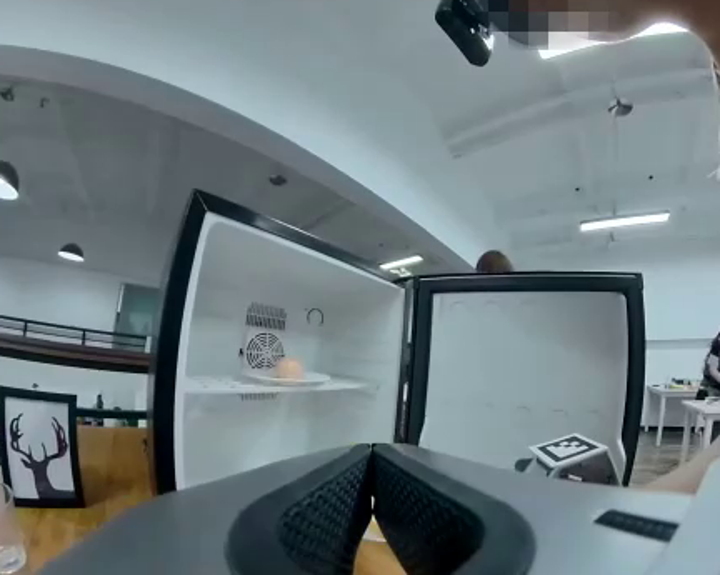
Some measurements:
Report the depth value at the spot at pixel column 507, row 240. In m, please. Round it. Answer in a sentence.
Relative to the camera, the spot at pixel column 507, row 240 sits at a depth of 4.1 meters.
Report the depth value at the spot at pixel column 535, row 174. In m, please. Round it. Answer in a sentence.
Relative to the camera, the spot at pixel column 535, row 174 sits at a depth of 2.8 meters.
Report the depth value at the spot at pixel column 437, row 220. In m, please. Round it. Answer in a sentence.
Relative to the camera, the spot at pixel column 437, row 220 sits at a depth of 2.4 meters.
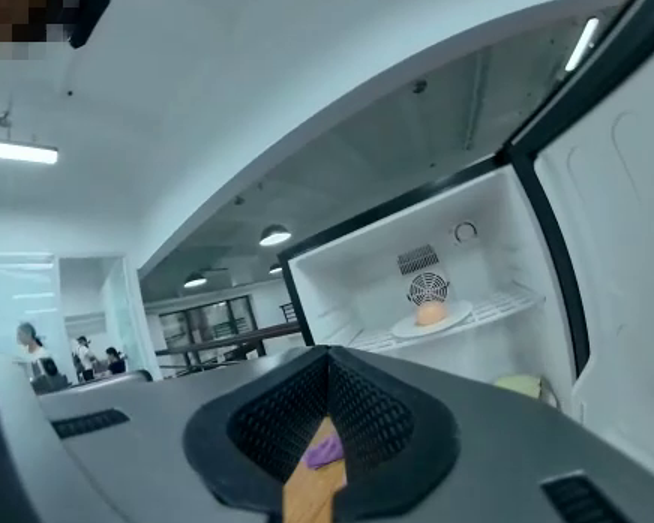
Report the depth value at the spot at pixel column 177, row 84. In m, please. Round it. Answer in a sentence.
Relative to the camera, the spot at pixel column 177, row 84 sits at a depth of 1.9 meters.
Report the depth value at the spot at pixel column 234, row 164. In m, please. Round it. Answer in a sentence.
Relative to the camera, the spot at pixel column 234, row 164 sits at a depth of 1.6 meters.
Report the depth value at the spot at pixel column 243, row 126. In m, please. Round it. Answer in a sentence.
Relative to the camera, the spot at pixel column 243, row 126 sits at a depth of 1.6 meters.
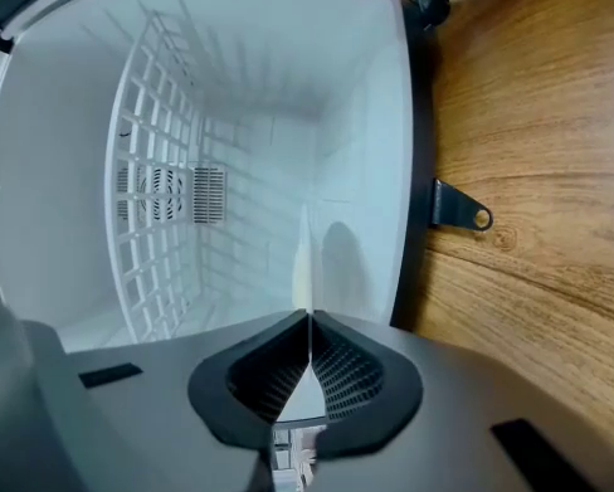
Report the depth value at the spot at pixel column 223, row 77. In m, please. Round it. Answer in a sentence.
Relative to the camera, the spot at pixel column 223, row 77 sits at a depth of 0.2 meters.
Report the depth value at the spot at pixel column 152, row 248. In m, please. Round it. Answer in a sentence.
Relative to the camera, the spot at pixel column 152, row 248 sits at a depth of 0.2 meters.
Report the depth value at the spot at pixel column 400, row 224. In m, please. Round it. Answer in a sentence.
Relative to the camera, the spot at pixel column 400, row 224 sits at a depth of 0.1 meters.
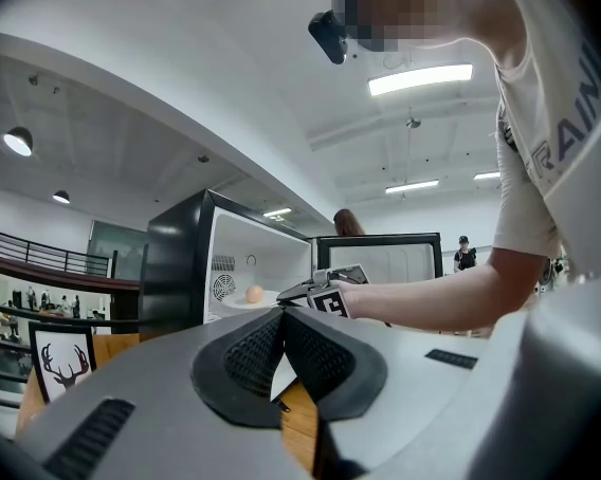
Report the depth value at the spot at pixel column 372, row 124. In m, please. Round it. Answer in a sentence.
Relative to the camera, the spot at pixel column 372, row 124 sits at a depth of 2.3 meters.
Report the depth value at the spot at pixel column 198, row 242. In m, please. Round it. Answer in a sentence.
Relative to the camera, the spot at pixel column 198, row 242 sits at a depth of 0.2 meters.
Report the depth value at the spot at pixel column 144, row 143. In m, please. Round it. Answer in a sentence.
Relative to the camera, the spot at pixel column 144, row 143 sits at a depth of 1.6 meters.
